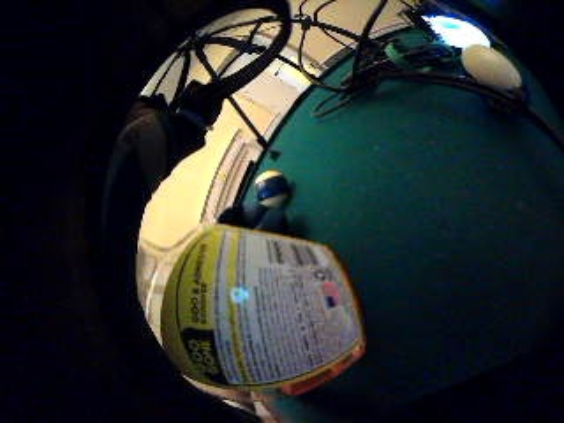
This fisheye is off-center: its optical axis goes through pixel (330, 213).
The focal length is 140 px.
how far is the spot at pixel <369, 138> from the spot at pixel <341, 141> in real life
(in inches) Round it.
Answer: 2 inches
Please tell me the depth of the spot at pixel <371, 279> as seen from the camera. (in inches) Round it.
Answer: 3 inches
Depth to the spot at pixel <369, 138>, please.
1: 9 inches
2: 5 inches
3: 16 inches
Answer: 2: 5 inches
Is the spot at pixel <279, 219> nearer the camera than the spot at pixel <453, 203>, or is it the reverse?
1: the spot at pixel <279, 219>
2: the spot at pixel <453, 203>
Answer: 2: the spot at pixel <453, 203>
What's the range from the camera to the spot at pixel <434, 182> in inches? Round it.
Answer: 3 inches
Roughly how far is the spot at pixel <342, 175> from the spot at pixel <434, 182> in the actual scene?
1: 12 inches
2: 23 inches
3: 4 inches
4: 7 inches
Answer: 3: 4 inches
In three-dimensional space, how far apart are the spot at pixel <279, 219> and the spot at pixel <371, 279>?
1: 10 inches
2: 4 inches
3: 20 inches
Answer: 2: 4 inches
